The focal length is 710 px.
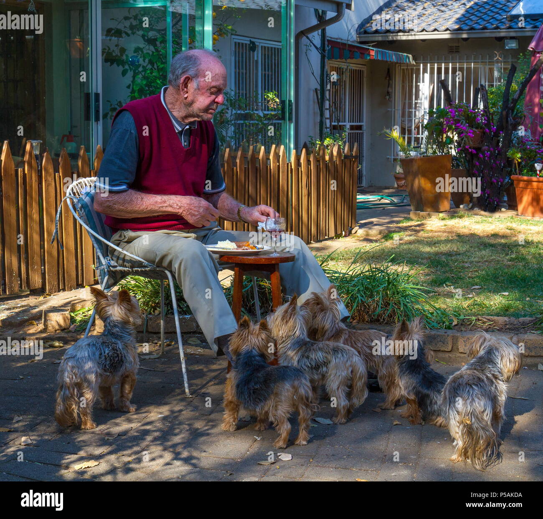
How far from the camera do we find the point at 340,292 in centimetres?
532

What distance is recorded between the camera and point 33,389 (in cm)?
433

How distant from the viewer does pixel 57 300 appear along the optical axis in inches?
238

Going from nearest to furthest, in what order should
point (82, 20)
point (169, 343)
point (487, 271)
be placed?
point (169, 343), point (487, 271), point (82, 20)

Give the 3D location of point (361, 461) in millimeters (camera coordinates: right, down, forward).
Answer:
(426, 950, 3350)

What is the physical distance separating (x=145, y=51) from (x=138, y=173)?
5050 mm

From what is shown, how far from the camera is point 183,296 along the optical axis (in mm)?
5633

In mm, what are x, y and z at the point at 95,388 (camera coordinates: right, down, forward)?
(-900, 658, 3639)

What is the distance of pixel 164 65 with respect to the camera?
29.3 feet

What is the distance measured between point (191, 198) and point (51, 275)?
8.56 feet

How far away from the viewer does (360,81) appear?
57.4 ft

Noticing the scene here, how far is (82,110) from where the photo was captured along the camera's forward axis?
8430 millimetres

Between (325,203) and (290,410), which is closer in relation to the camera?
(290,410)

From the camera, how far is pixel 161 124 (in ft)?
14.4

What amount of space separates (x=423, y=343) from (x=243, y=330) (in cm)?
101

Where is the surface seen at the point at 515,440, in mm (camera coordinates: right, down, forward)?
(1233, 915, 3600)

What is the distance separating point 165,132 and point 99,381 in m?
1.61

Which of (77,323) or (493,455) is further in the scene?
(77,323)

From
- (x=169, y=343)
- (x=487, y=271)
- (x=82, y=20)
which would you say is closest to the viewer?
(x=169, y=343)

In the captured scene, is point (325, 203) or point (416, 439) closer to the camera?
point (416, 439)

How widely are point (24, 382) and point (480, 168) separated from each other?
8.84 meters

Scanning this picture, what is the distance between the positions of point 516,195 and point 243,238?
25.0 feet

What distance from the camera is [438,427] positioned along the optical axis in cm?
378
